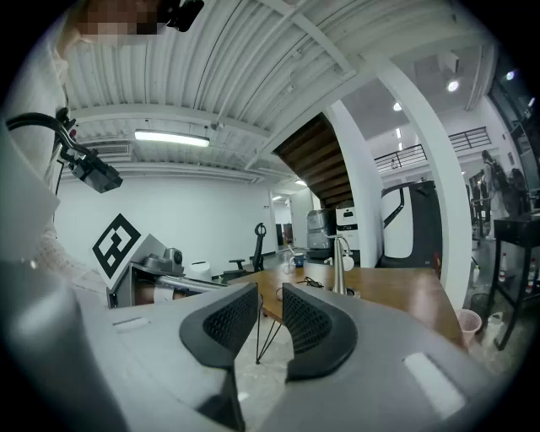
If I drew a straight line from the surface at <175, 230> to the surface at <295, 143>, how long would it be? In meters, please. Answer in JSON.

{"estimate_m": 3.048}

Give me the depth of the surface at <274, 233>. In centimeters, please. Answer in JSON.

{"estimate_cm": 387.7}

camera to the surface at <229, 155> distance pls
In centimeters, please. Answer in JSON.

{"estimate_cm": 261.2}

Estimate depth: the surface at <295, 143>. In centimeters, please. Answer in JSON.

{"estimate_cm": 220.6}

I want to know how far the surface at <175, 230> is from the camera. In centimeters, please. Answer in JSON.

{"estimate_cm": 235.6}

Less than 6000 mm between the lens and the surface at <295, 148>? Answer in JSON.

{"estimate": true}

